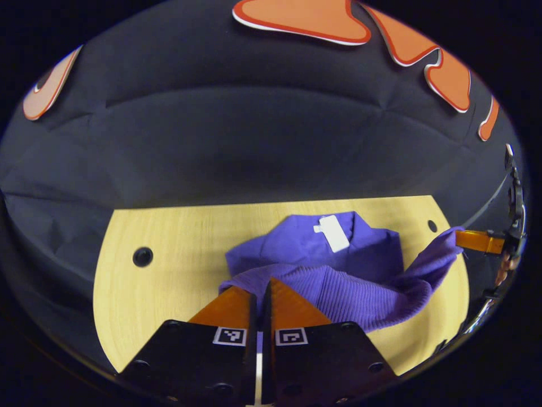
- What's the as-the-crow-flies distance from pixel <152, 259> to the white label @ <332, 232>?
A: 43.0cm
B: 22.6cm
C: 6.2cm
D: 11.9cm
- A
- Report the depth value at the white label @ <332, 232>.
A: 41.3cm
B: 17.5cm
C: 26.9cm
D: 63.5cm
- A
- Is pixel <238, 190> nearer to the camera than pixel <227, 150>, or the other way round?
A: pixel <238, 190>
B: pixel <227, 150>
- B
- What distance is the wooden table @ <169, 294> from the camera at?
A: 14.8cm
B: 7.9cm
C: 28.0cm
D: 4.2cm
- C
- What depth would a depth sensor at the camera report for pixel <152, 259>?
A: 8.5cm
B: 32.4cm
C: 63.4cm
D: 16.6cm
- B
